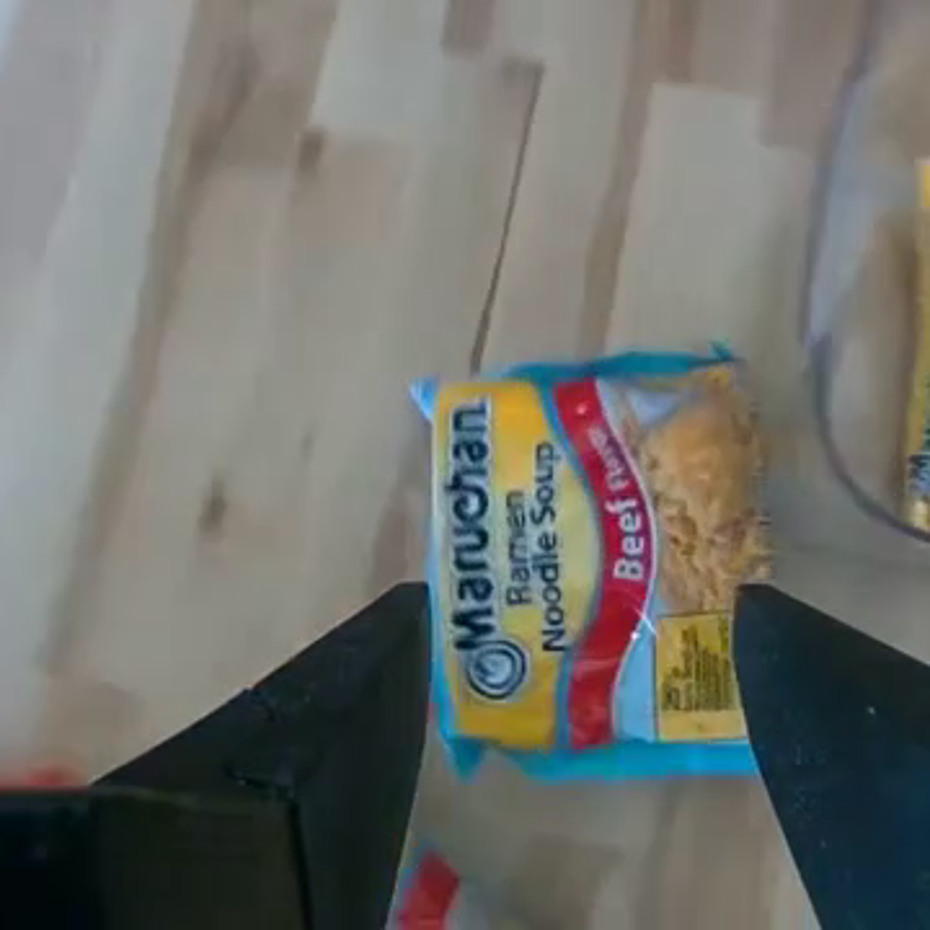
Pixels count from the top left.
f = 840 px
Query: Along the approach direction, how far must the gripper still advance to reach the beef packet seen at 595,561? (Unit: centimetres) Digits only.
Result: 13.9
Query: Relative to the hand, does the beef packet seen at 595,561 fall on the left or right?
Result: right
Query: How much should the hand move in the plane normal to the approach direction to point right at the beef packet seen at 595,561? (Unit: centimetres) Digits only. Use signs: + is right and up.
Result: (1.6, -5.9)
